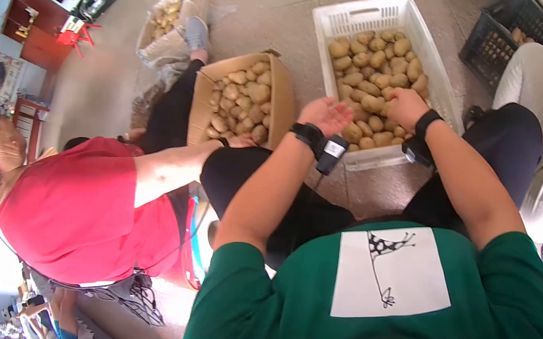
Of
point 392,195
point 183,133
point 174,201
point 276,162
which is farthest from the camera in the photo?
point 183,133

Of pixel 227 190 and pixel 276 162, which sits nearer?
pixel 276 162

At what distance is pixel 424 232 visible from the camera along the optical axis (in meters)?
0.260

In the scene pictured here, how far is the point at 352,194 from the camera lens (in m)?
0.744

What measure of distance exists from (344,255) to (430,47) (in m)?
0.556

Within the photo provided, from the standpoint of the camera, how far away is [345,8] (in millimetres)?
568

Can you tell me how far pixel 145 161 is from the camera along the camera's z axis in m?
0.457

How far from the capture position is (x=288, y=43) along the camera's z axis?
3.020ft

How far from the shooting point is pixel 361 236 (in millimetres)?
294

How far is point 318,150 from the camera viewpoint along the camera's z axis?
40.0 centimetres

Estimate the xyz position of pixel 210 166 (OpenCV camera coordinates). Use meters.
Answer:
(-0.124, -0.005, 0.477)

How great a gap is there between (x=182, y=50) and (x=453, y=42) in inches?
49.46

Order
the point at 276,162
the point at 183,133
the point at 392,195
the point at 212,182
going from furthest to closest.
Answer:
the point at 183,133 → the point at 392,195 → the point at 212,182 → the point at 276,162

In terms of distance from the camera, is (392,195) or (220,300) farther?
(392,195)

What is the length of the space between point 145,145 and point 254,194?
57.0 centimetres

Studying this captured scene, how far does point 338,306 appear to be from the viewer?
0.213m

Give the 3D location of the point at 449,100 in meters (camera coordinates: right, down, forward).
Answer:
(0.416, -0.161, 0.431)

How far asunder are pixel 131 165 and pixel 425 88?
0.762 meters

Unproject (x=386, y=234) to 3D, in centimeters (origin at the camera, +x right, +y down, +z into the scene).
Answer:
(14.9, 9.0, 28.3)

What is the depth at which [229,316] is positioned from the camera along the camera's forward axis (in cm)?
21.3

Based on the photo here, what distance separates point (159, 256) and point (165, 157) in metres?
0.258

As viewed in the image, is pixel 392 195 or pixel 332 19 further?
pixel 392 195

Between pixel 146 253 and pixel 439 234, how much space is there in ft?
1.969
